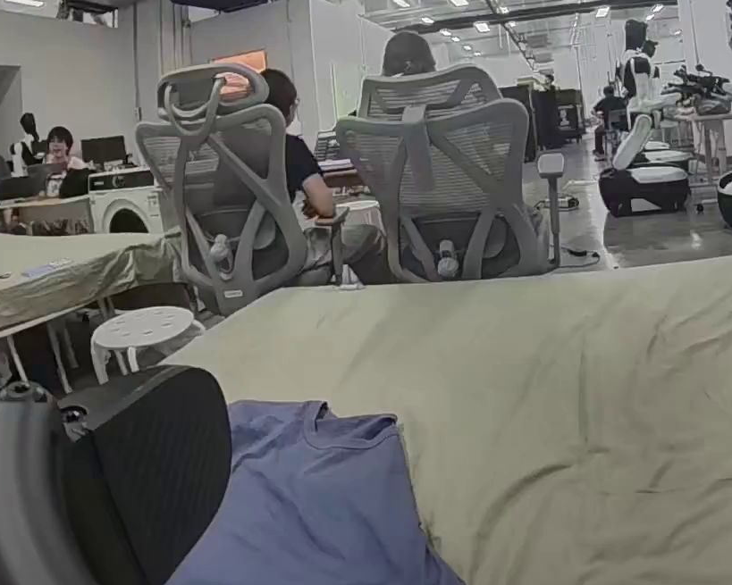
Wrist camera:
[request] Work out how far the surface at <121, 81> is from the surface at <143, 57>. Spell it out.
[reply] fifty-two centimetres
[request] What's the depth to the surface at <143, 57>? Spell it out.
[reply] seven hundred nine centimetres
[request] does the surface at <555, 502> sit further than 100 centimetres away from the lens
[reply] nope
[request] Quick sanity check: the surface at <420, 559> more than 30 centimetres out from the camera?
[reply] yep
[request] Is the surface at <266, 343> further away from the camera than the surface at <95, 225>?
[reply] nope
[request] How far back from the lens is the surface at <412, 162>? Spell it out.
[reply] one hundred twenty-one centimetres
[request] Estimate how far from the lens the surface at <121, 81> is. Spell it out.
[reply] seven hundred thirteen centimetres
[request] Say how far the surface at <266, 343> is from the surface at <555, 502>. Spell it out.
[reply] seventy-four centimetres
